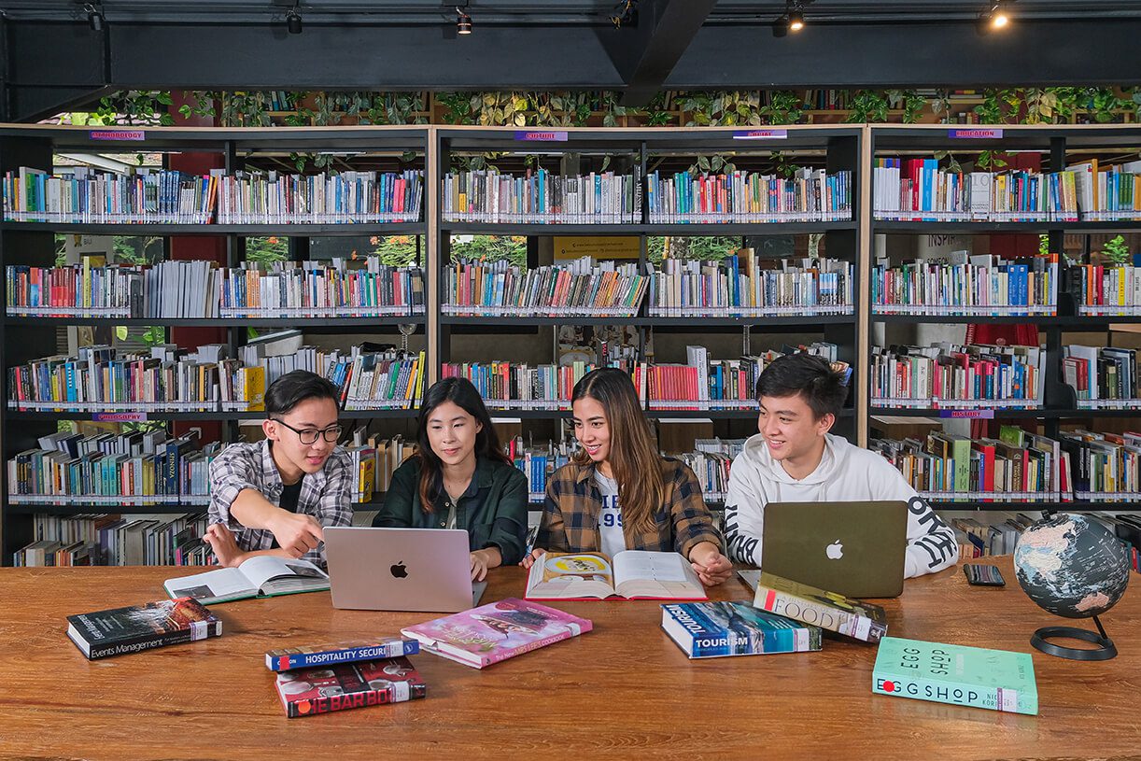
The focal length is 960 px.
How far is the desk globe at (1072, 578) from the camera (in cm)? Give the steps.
Edge pixels: (1071, 513), (1071, 659)
Real size: about 29.7 cm
Size in pixels = 659 - 513 = 146 px
Depth = focal length * real size / size in pixels = 960 * 29.7 / 146 = 195.3 cm
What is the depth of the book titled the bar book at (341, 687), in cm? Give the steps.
Edge pixels: (278, 696), (421, 677)
Real size: about 26.7 cm
Size in pixels = sqrt((421 - 278)^2 + (696 - 677)^2) = 144 px
Depth = focal length * real size / size in pixels = 960 * 26.7 / 144 = 178.0 cm
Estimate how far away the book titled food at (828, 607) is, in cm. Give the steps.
Edge pixels: (754, 590), (886, 629)
Real size: about 29.9 cm
Size in pixels = sqrt((886 - 754)^2 + (629 - 590)^2) = 138 px
Depth = focal length * real size / size in pixels = 960 * 29.9 / 138 = 208.0 cm
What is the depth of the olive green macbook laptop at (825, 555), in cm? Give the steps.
Edge pixels: (760, 545), (907, 545)
Real size: about 34.7 cm
Size in pixels = 907 - 760 = 147 px
Depth = focal length * real size / size in pixels = 960 * 34.7 / 147 = 226.6 cm
